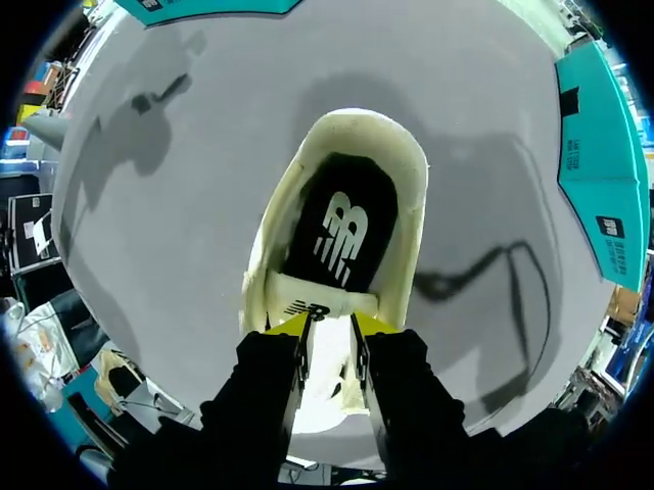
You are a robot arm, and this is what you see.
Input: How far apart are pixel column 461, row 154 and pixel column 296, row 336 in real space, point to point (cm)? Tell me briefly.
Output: ~19.8 cm
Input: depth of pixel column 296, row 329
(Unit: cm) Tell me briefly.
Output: 8.9 cm.
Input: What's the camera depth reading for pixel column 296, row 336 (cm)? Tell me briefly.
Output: Estimated at 8.0 cm.
